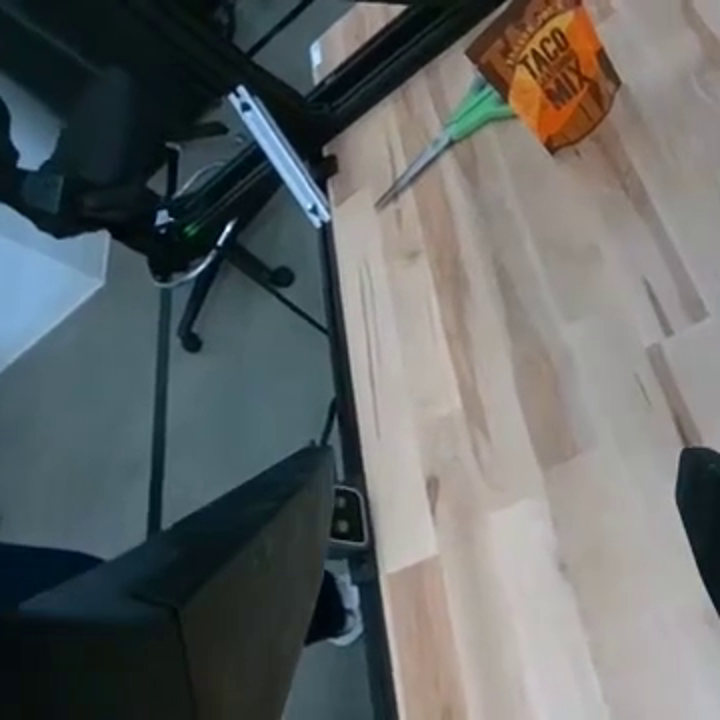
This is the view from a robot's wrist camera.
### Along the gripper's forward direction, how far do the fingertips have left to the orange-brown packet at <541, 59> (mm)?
376mm.

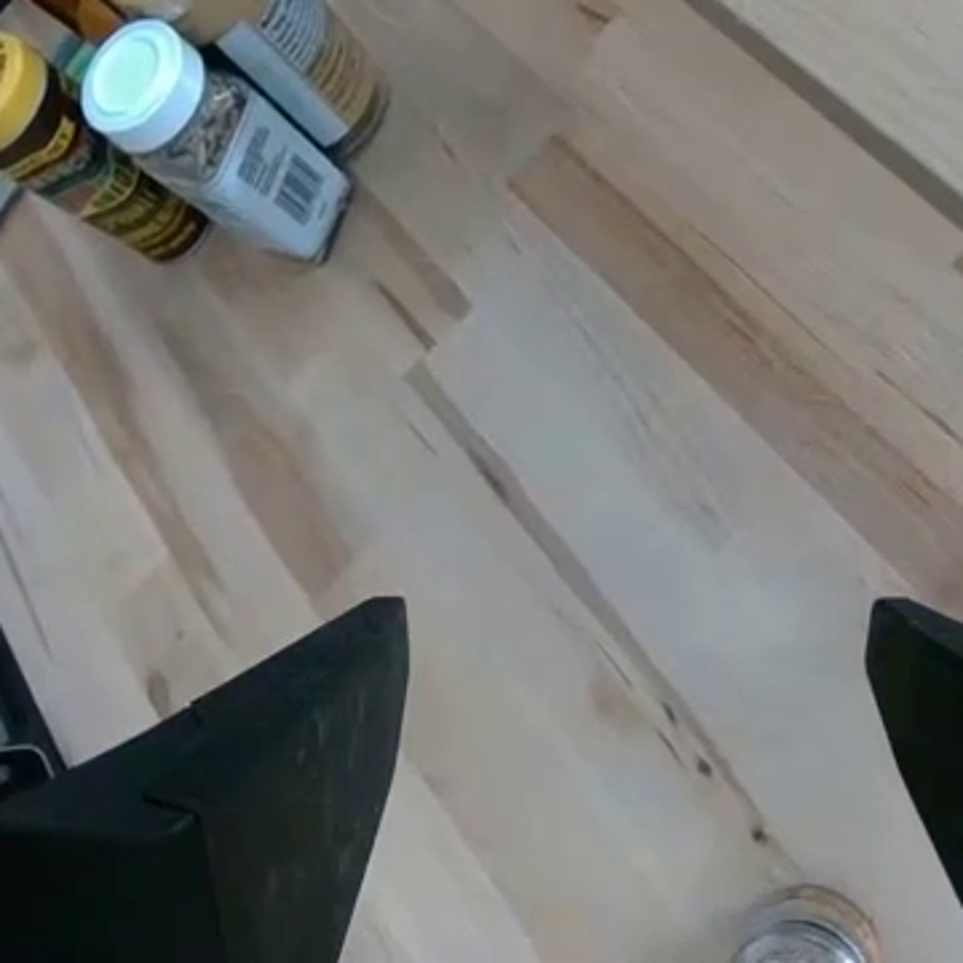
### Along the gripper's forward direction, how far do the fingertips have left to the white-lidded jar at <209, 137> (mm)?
247mm.

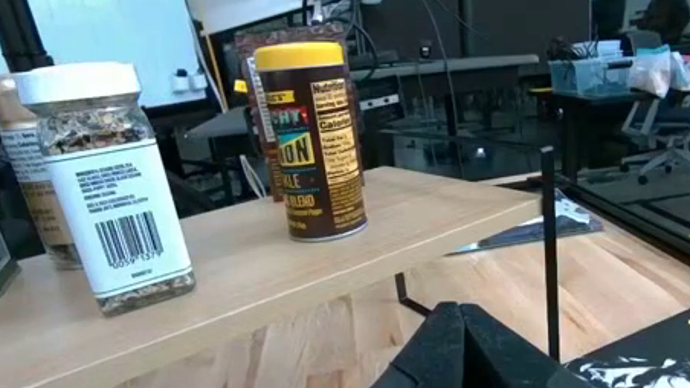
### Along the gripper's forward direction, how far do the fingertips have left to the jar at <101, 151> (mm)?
119mm.

